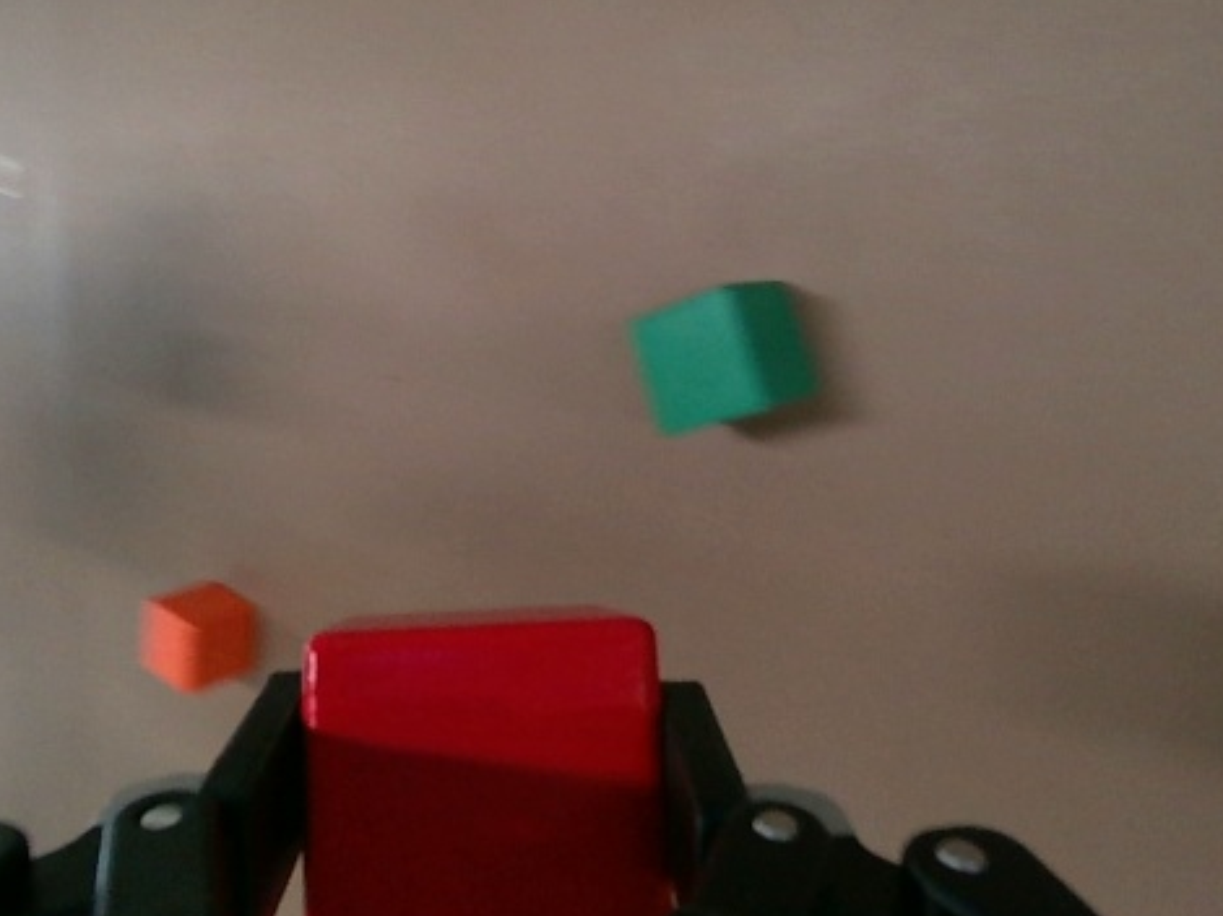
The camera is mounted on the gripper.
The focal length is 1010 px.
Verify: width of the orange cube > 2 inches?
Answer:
yes
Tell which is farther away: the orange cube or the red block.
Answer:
Looks like the orange cube.
